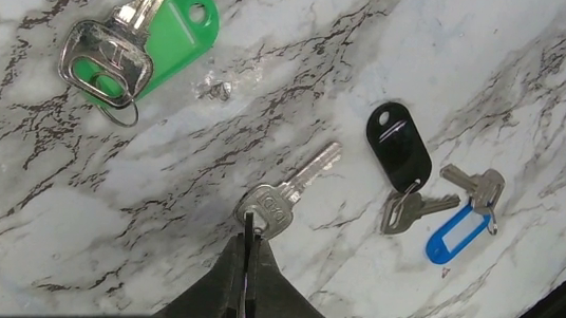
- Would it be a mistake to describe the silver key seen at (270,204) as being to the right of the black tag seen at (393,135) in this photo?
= yes
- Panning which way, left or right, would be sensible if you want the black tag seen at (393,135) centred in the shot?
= right
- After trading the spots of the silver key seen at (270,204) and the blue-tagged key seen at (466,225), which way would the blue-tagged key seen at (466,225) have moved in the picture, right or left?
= left
